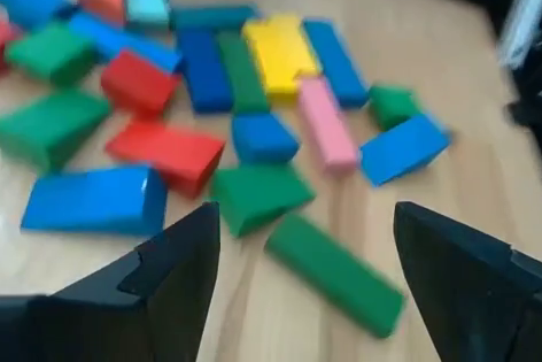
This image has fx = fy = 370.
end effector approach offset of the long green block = 6 cm
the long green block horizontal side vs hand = right
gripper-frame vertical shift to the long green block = 6 cm down
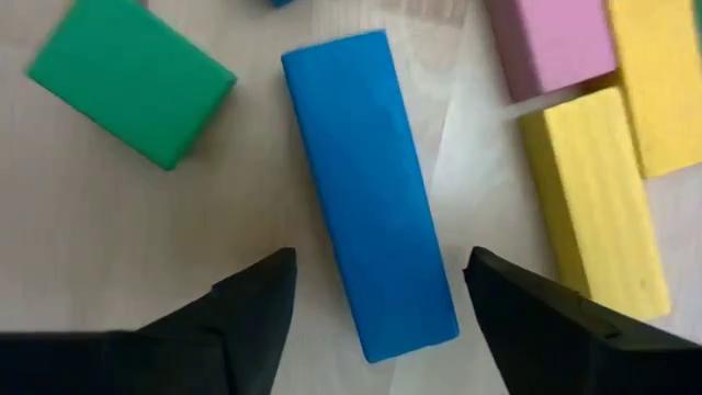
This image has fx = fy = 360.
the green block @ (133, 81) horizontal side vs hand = left
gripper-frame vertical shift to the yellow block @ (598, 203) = 2 cm up
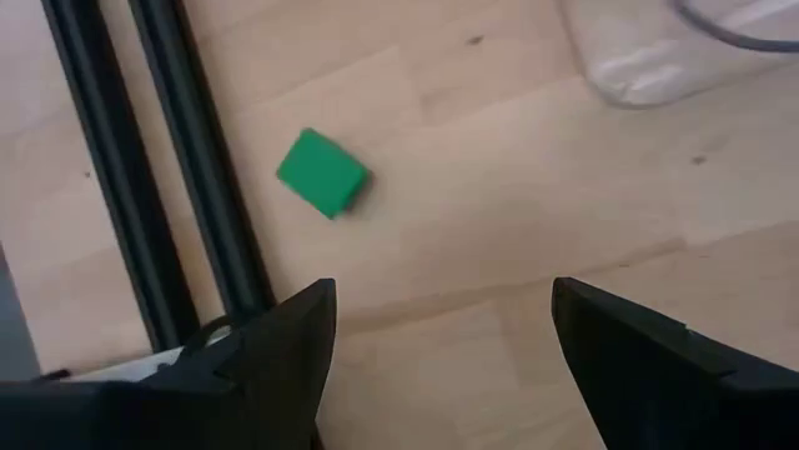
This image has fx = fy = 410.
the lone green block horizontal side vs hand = left
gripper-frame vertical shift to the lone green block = 1 cm up
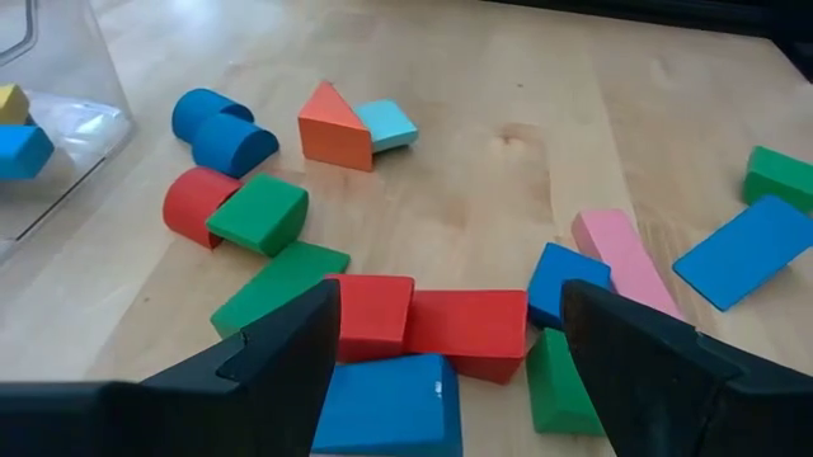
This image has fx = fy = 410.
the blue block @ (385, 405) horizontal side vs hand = left
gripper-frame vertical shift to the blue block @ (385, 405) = 5 cm down
